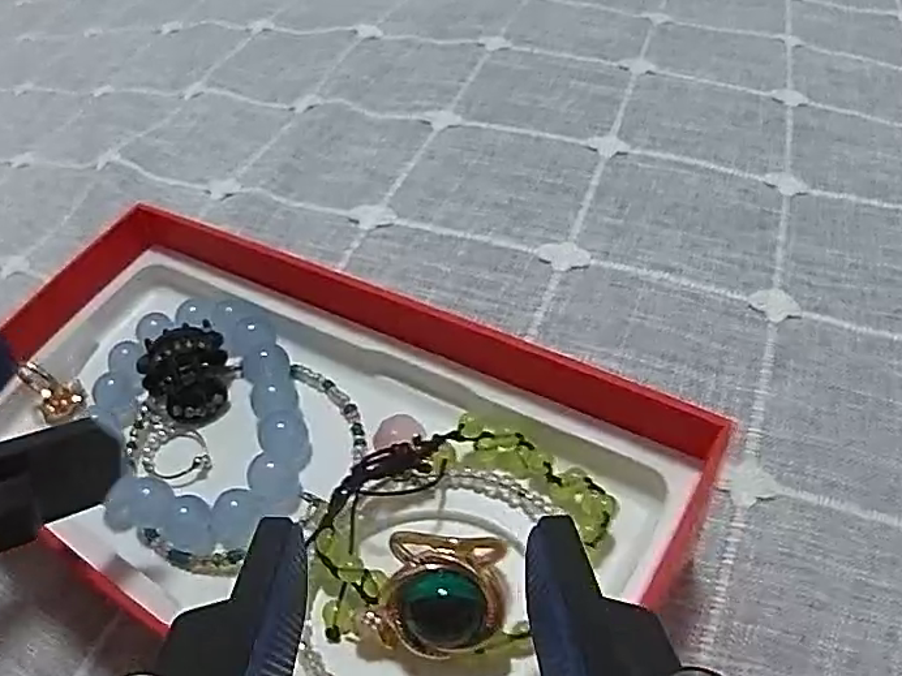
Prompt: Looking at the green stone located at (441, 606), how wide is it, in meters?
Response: 0.016 m

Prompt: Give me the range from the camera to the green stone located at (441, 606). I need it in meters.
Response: 0.138 m

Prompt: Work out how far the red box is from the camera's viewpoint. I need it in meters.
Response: 0.154 m

